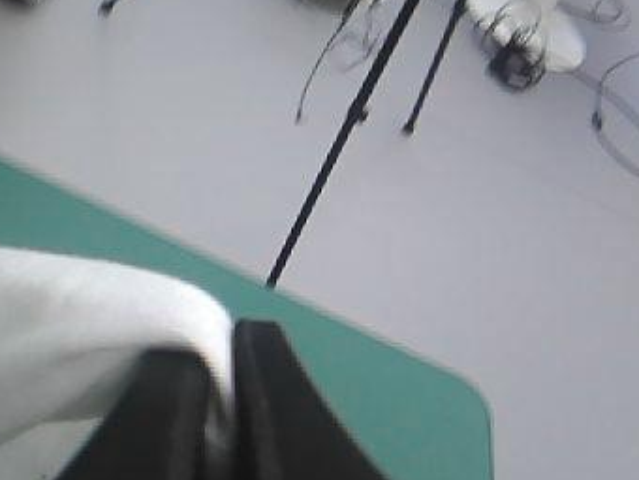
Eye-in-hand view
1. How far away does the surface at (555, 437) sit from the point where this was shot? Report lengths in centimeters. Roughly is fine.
197 cm
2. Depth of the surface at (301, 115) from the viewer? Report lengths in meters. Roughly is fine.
2.27 m
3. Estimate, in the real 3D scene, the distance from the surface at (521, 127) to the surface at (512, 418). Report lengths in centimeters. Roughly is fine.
104 cm
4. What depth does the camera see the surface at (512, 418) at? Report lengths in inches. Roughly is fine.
77 in
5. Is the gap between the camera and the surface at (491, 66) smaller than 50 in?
No
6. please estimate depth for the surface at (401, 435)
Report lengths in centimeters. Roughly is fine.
79 cm
